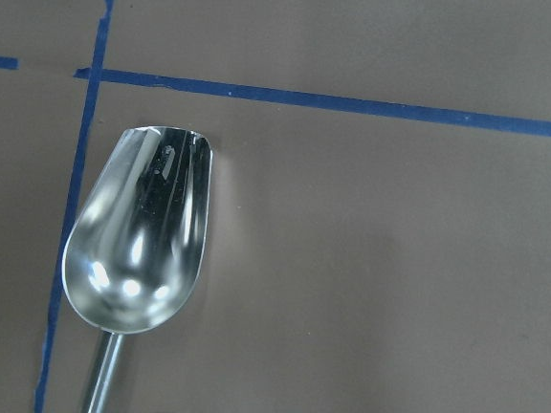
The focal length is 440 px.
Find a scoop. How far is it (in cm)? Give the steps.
Location: (134, 246)
Opposite edges: (68, 240), (190, 294)
Apparent span = √((190 − 68)² + (294 − 240)²) = 133 px
True span ≈ 9.4 cm
Depth = focal length × true span ÷ apparent span = 440 × 9.4 ÷ 133 = 31.1 cm
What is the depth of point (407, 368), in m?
0.307
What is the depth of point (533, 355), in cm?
29.4
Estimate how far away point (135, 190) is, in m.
0.319
